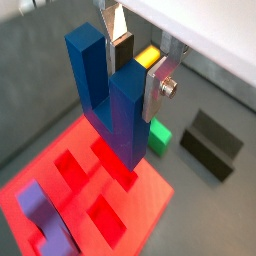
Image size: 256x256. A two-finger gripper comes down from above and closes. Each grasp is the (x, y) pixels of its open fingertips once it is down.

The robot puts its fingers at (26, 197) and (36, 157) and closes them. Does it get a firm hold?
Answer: No

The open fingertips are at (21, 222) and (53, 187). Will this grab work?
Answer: Yes

